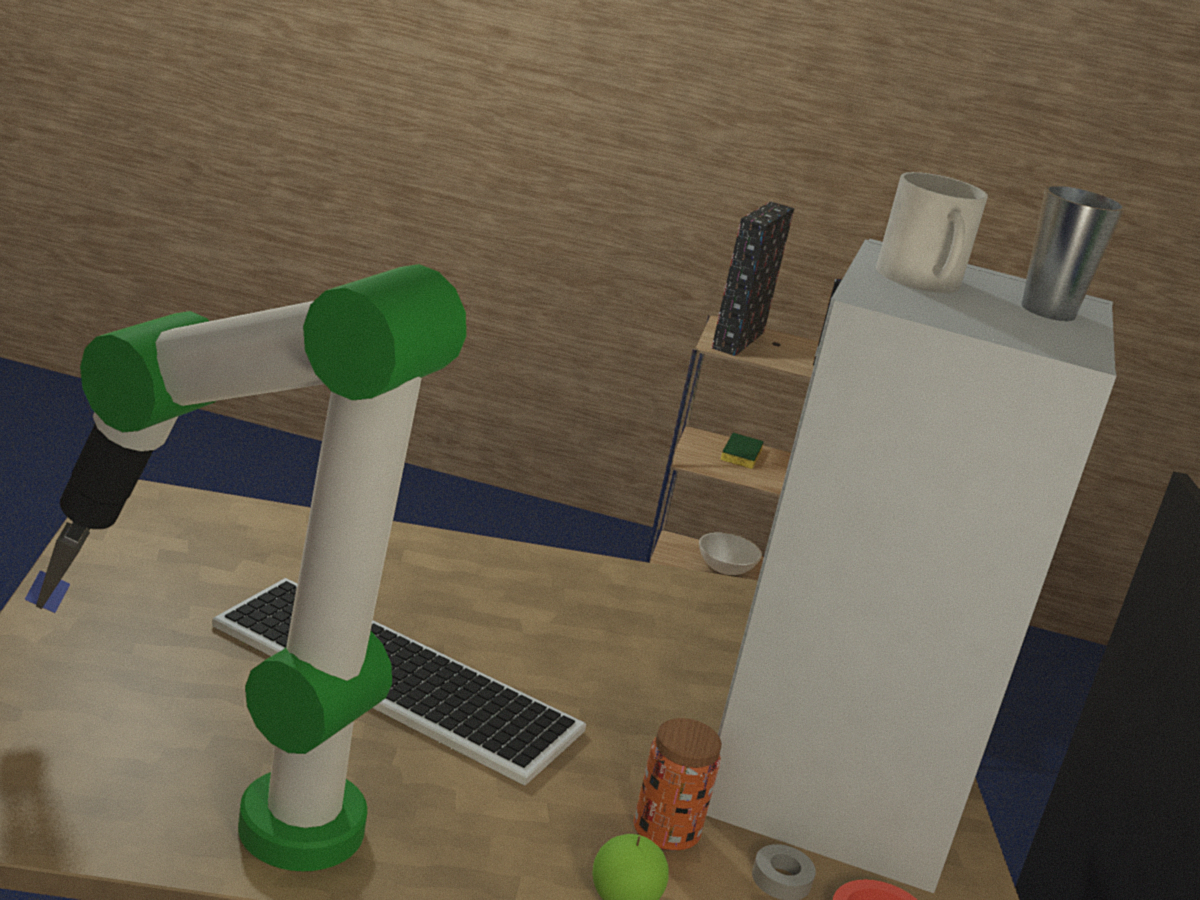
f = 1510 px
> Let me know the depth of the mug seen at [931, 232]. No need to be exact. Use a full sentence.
The image puts the mug seen at [931, 232] at a depth of 143 cm.
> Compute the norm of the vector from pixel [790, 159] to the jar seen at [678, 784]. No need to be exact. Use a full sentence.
The estimated distance from the jar seen at [678, 784] to pixel [790, 159] is 250 cm.
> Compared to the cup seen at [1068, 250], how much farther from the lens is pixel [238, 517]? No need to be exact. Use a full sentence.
The difference in camera distance, pixel [238, 517] minus the cup seen at [1068, 250], is 59 cm.
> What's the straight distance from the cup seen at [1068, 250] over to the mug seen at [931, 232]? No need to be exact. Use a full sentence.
Going straight from the cup seen at [1068, 250] to the mug seen at [931, 232] covers 13 cm.
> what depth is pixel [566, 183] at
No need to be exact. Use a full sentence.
From where the picture was taken, pixel [566, 183] is about 388 cm away.
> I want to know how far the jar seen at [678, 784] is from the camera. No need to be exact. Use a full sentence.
The jar seen at [678, 784] has a depth from the camera of 151 cm.
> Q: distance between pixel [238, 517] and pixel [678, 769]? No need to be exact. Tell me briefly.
The Euclidean distance from pixel [238, 517] to pixel [678, 769] measures 78 cm.
